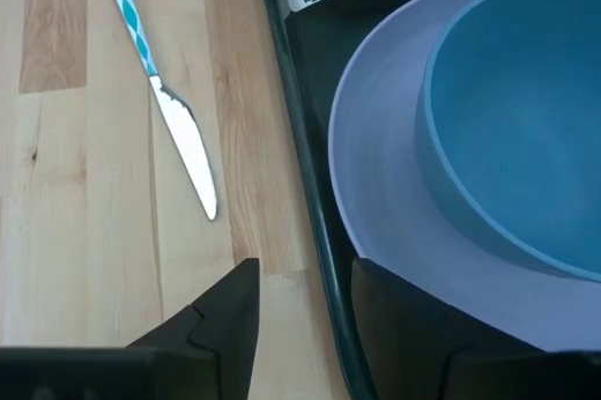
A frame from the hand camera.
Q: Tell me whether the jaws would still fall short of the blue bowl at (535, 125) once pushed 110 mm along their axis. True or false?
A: True
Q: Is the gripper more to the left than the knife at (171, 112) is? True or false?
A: False
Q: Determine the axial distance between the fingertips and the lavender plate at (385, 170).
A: 132 mm
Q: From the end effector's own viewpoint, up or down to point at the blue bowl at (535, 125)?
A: Up
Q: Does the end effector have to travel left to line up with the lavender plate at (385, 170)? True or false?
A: False
